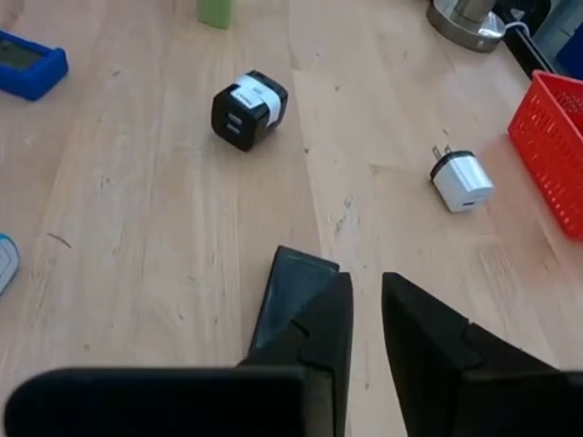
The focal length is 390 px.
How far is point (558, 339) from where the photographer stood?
233 mm

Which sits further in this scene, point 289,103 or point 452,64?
point 452,64

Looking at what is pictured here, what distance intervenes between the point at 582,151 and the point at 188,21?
32.3 cm

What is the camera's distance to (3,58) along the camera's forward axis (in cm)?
23.3

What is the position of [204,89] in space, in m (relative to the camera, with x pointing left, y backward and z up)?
(0.060, -0.284, 0.091)

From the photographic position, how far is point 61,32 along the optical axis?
28.0 cm

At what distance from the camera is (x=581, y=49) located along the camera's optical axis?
8.216ft

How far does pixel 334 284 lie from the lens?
9.4 cm

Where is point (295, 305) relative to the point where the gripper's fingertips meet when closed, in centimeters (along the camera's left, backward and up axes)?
(1.8, -8.0, -2.2)

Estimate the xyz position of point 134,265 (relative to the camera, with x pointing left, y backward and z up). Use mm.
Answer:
(75, -197, -23)

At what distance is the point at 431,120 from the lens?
0.336m

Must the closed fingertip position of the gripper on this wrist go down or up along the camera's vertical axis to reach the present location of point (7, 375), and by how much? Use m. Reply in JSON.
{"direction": "down", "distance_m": 0.041}

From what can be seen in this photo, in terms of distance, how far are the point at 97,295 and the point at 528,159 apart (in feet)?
1.116

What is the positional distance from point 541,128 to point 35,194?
1.174ft

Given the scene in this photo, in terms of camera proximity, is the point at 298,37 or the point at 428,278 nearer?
the point at 428,278

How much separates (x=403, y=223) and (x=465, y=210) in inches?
2.32

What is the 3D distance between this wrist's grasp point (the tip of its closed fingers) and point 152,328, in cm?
11.5

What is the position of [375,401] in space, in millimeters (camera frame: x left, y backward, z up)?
(-41, -186, -88)

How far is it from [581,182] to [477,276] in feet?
0.387

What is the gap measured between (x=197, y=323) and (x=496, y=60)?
454 millimetres

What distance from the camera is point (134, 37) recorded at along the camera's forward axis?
29.7 centimetres

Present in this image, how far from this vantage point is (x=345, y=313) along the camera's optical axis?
0.254 feet

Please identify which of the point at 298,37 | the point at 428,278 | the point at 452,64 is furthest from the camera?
the point at 452,64

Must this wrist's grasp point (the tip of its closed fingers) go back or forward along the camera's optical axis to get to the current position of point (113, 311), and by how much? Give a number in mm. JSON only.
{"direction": "forward", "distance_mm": 75}

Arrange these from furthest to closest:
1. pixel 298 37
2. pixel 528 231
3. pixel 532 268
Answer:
pixel 298 37 → pixel 528 231 → pixel 532 268

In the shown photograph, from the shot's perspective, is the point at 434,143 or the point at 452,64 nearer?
the point at 434,143

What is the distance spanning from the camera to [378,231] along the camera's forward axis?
248 millimetres
